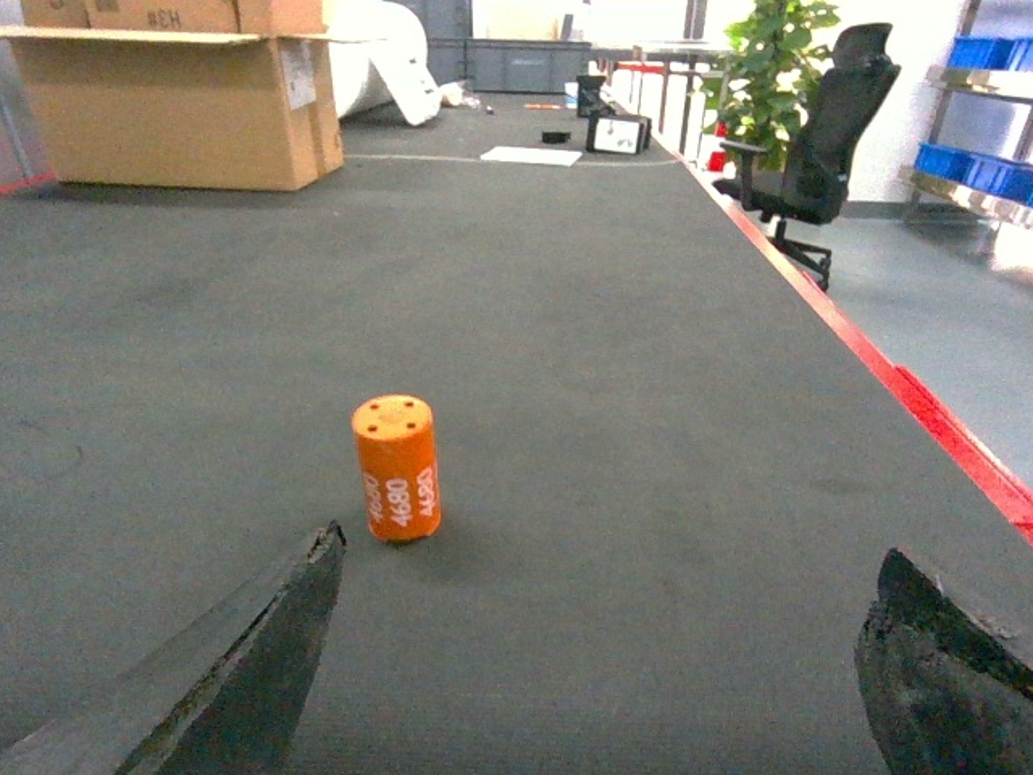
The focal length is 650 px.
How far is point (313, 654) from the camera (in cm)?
8.1
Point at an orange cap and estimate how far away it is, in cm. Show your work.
Pixel: (396, 469)
Edge pixels: (388, 394), (412, 539)
Size in pixels = √((412 − 388)² + (539 − 394)²) = 147 px
True size ≈ 8.8 cm
Distance from the camera = focal length × true size ÷ size in pixels = 650 × 8.8 ÷ 147 = 38.9 cm
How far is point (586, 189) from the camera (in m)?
1.220
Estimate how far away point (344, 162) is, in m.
1.401
